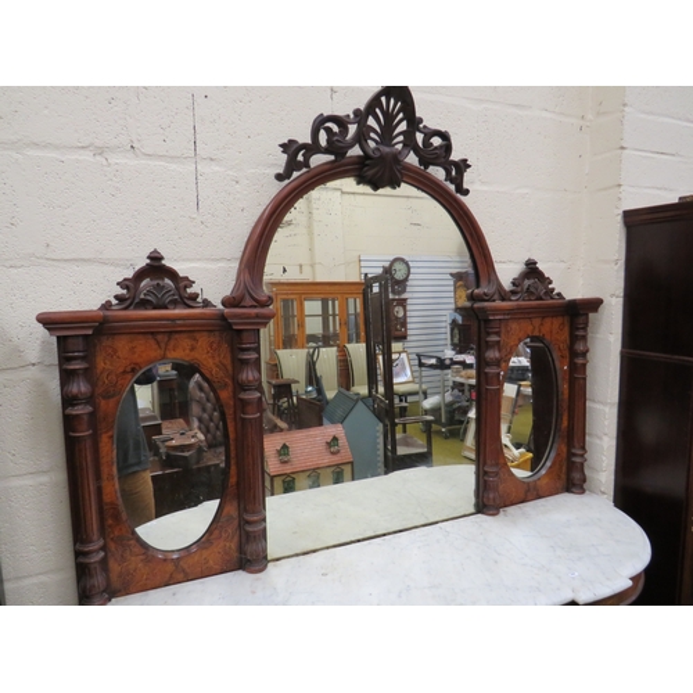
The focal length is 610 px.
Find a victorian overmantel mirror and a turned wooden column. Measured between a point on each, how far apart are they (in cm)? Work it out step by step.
Victorian overmantel mirror: at (237, 358), depth ≈ 150.4 cm
Turned wooden column: at (83, 469), depth ≈ 137.9 cm
Offset in the image plane ≈ 41.1 cm
Depth offset = 150.4 − 137.9 = 12.5 cm
Distance = √(offset in the image plane² + depth offset²) = √(41.1² + 12.5²) = 43.0 cm
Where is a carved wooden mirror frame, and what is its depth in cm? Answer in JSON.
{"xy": [237, 358], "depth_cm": 150.4}
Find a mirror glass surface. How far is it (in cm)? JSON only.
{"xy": [337, 355], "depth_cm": 172.5}
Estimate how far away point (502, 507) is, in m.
1.846
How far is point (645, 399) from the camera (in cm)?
190.4
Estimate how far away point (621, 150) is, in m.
1.897
